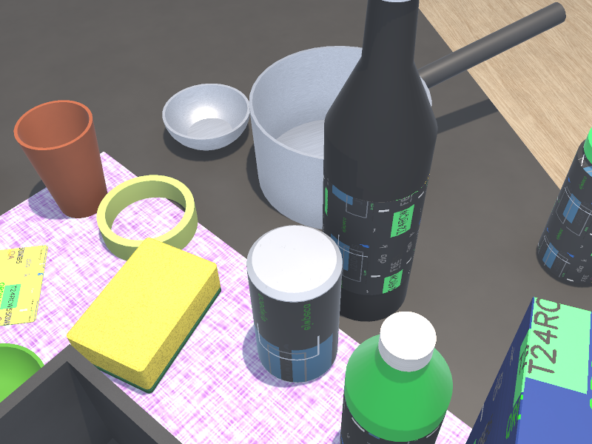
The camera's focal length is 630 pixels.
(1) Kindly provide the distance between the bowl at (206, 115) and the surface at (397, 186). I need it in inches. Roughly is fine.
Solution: 14 inches
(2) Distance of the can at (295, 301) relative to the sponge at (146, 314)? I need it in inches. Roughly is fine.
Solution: 6 inches
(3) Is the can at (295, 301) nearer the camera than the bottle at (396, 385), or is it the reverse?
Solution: the bottle
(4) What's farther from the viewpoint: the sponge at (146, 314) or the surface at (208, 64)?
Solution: the surface at (208, 64)
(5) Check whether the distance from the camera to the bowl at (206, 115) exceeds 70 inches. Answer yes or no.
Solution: no
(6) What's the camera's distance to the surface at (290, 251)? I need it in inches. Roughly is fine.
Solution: 17 inches
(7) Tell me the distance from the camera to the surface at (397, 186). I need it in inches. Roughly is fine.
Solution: 16 inches
